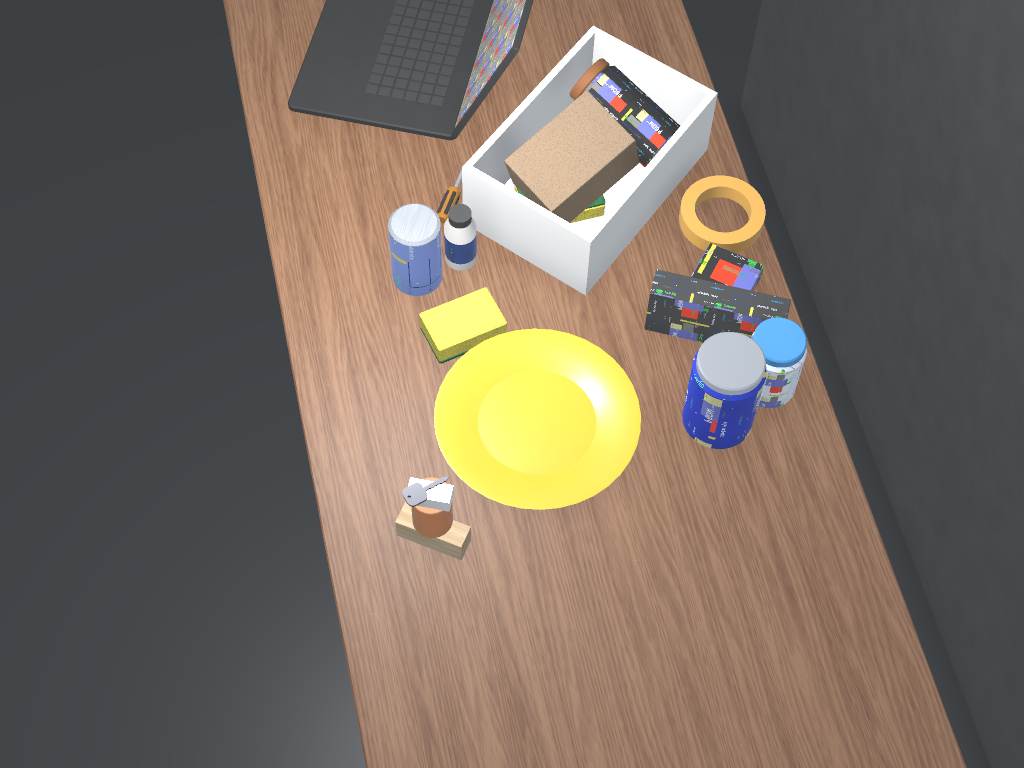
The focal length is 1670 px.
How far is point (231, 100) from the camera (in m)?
3.269
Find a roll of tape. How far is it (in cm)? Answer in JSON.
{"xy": [728, 191], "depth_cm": 225.8}
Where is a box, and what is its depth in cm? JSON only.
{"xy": [573, 158], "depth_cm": 214.5}
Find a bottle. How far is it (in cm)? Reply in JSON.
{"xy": [460, 238], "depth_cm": 214.3}
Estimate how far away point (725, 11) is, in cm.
340.5
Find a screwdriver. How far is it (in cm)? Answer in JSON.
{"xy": [449, 200], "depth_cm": 223.7}
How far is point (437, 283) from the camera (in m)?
2.177
